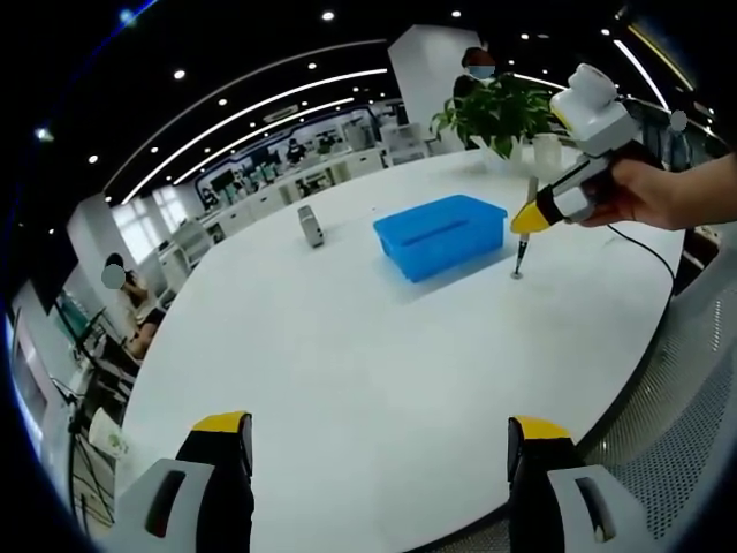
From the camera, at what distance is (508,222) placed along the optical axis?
0.37 m

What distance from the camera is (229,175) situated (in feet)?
13.59

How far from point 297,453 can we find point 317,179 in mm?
5105

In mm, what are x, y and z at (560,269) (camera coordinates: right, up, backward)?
(229, 40, -251)

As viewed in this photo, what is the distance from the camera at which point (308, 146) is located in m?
4.32

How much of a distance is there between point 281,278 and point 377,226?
20.6cm

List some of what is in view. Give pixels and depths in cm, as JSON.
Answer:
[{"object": "container", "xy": [440, 234], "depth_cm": 27.3}]

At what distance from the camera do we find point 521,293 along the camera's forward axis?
24.2cm

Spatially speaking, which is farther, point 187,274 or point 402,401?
point 187,274

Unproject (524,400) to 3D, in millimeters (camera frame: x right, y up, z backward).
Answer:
(111, -79, -156)

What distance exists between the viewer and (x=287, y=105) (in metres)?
3.69

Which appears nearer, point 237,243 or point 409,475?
point 409,475

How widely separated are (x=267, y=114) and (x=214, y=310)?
5.67 metres

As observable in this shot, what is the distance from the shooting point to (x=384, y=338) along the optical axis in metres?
0.25

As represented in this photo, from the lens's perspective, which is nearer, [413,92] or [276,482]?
[276,482]

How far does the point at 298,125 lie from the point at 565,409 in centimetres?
582.1

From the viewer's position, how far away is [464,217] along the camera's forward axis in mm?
387

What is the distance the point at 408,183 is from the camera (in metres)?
0.70
